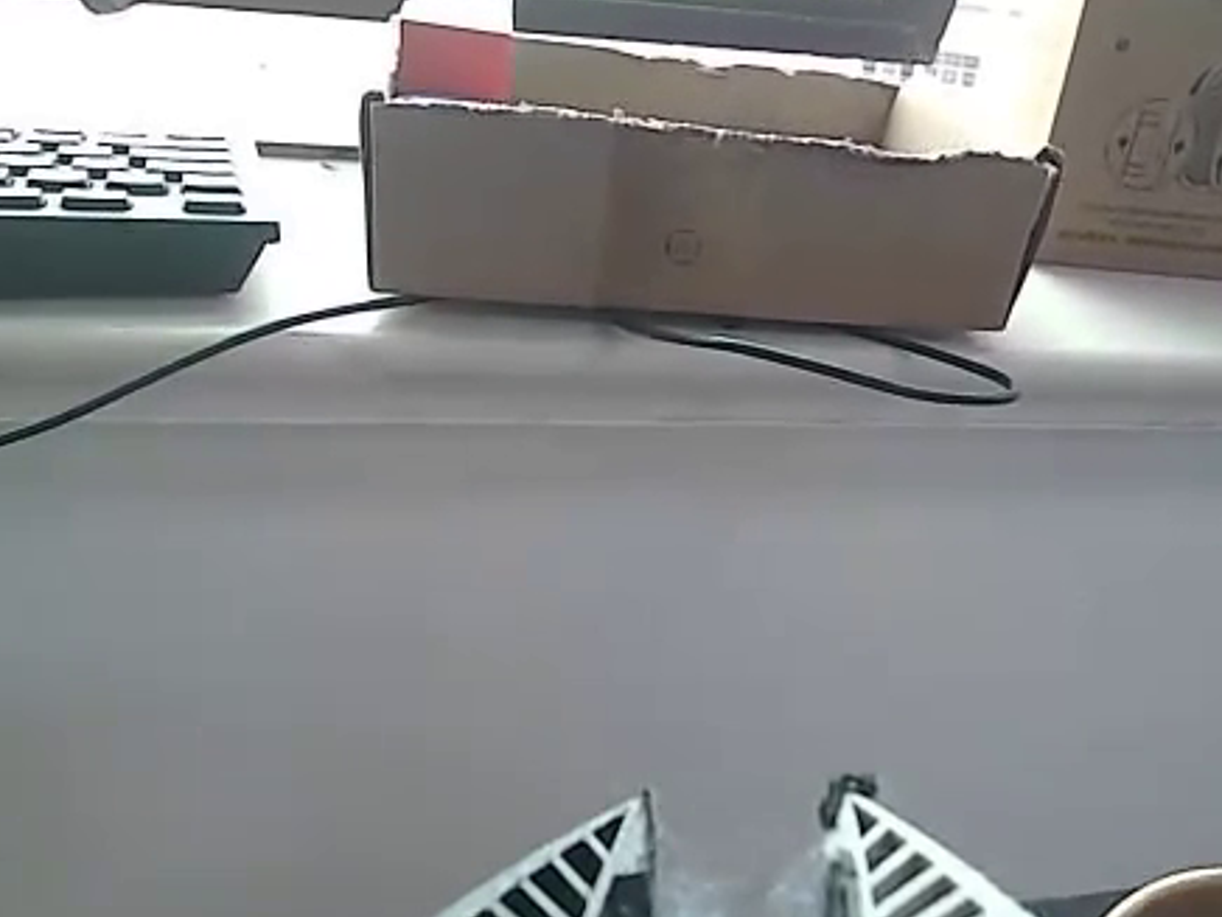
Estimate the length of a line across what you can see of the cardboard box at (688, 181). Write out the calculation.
True size ≈ 18.1 cm
Opposite edges: (365, 161), (1048, 204)
Apparent size = √((1048 − 365)² + (204 − 161)²) = 684 px
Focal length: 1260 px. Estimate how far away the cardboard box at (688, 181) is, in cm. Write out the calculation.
Distance from the camera = focal length × true size / apparent size = 1260 × 18.1 / 684 = 33.3 cm
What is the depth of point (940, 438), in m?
0.425
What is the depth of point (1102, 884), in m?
0.575
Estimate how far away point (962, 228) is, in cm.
34.7
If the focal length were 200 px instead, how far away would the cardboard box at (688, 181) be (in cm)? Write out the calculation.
Distance from the camera = focal length × true size / apparent size = 200 × 18.1 / 684 = 5.3 cm
